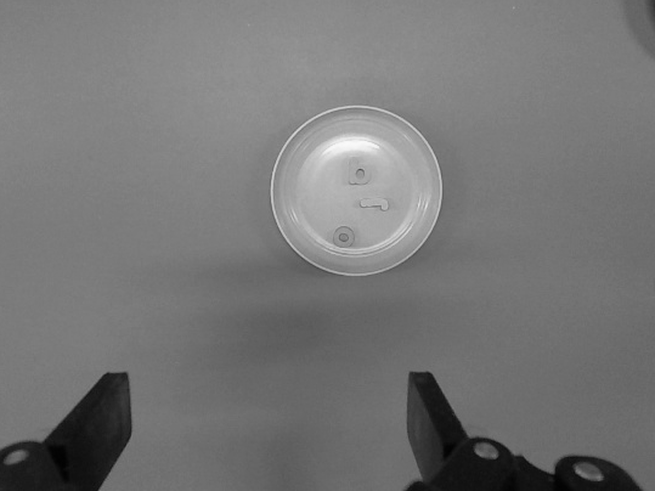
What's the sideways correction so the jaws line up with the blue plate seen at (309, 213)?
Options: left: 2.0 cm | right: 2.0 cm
right: 2.0 cm
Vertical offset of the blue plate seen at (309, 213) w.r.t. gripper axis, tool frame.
Up: 1.6 cm
